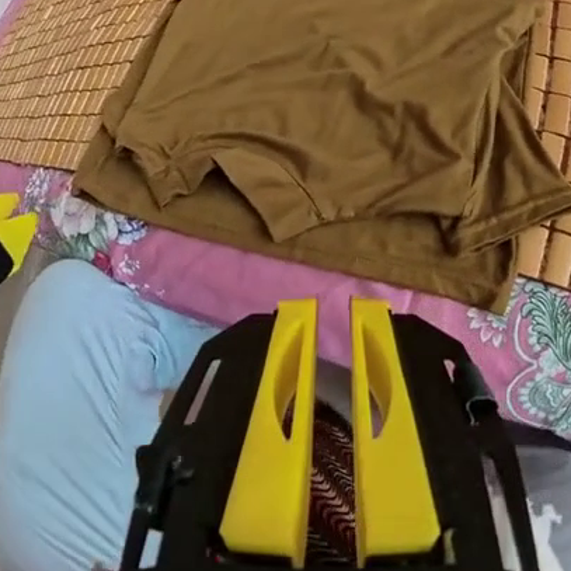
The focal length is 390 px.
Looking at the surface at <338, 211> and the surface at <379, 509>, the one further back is the surface at <338, 211>.
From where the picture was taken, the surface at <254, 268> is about 12.9 inches away.
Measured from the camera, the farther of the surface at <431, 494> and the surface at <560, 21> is the surface at <560, 21>.
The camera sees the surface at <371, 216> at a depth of 11.2 inches.
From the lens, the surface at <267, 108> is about 13.1 inches away.
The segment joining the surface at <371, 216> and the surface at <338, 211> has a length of 1.0 inches.
